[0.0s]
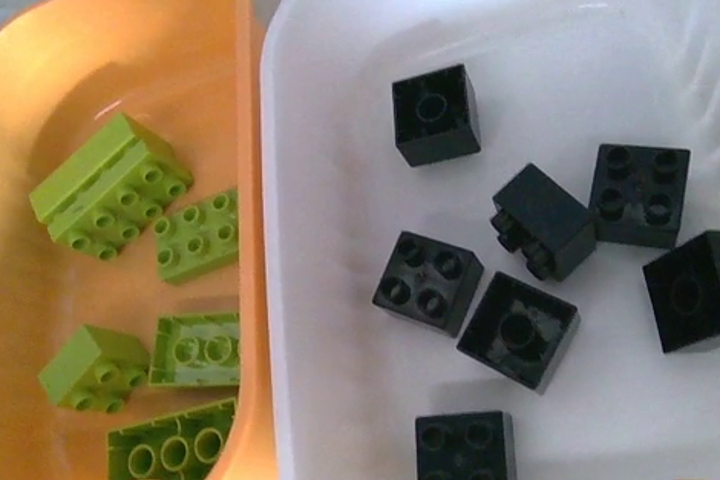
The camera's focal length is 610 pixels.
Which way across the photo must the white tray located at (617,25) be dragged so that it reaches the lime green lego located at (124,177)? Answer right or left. left
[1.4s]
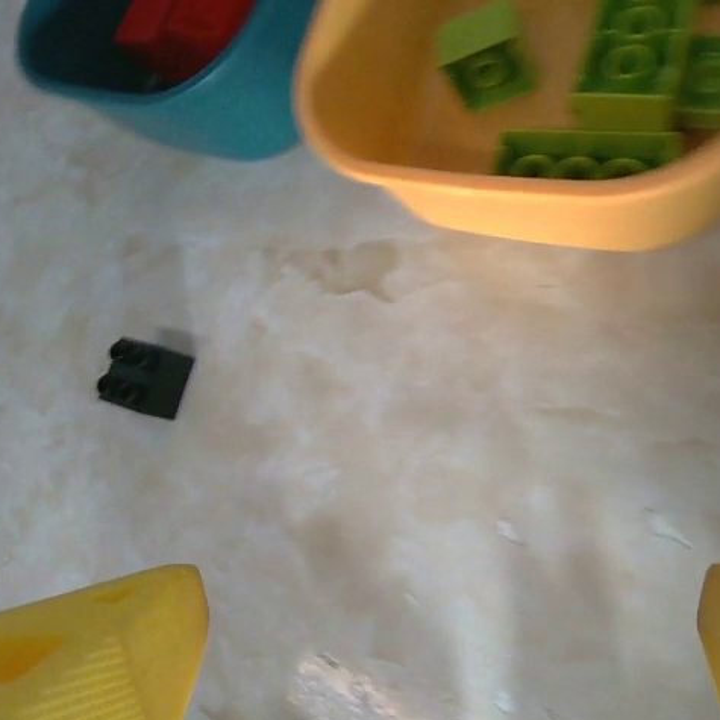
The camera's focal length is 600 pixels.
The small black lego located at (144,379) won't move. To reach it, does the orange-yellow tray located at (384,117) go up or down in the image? down
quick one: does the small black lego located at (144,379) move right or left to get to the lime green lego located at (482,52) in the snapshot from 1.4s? right
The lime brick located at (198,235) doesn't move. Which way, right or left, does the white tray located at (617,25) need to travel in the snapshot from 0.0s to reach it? left
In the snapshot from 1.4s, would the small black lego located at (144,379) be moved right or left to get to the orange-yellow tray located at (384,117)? right
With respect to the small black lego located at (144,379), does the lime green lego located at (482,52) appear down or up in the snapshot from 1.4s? up
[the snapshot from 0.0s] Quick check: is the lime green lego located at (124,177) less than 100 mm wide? yes
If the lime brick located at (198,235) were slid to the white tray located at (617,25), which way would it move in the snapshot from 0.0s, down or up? up
